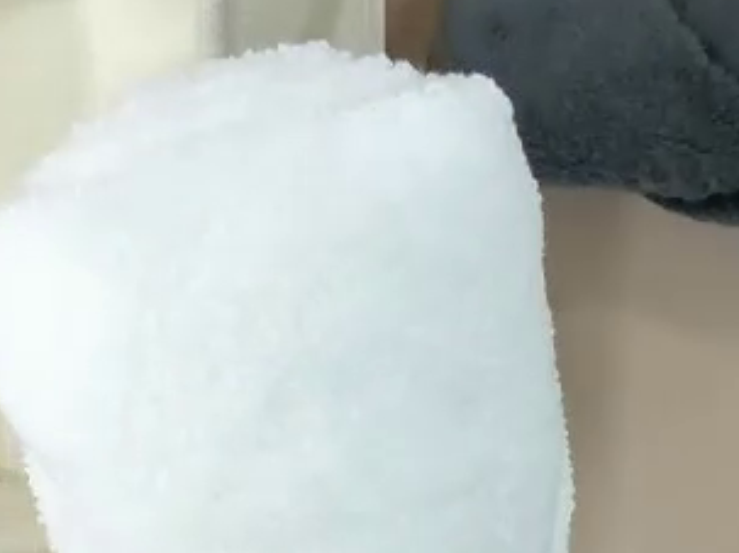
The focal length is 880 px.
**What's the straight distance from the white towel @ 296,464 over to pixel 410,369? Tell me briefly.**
roughly 1.4 centimetres

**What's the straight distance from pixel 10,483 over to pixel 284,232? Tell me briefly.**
roughly 39.7 centimetres

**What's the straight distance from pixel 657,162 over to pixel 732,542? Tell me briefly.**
roughly 17.3 centimetres

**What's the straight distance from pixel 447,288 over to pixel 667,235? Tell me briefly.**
roughly 25.6 centimetres

